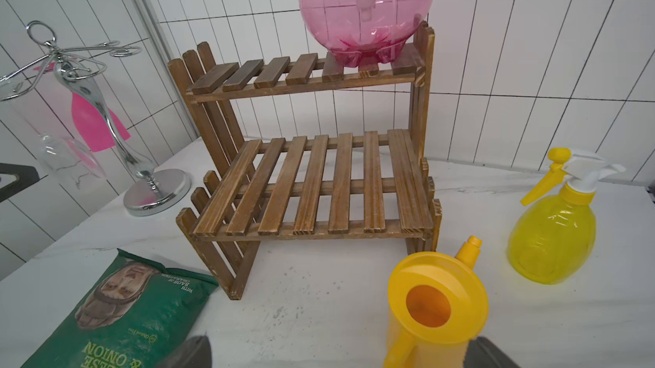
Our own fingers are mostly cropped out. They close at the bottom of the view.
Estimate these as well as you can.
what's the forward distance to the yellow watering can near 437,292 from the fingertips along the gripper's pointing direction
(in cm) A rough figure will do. 14 centimetres in the pointing direction.
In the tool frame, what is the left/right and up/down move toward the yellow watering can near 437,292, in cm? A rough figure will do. The alignment correction needed for the yellow watering can near 437,292 in the end effector's frame is 10 centimetres to the right and 11 centimetres down.
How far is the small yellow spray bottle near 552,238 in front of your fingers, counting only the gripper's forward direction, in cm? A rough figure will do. Still 22 centimetres.
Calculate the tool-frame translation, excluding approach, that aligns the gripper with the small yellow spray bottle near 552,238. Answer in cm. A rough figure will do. Move the gripper 27 centimetres to the right and 10 centimetres down.
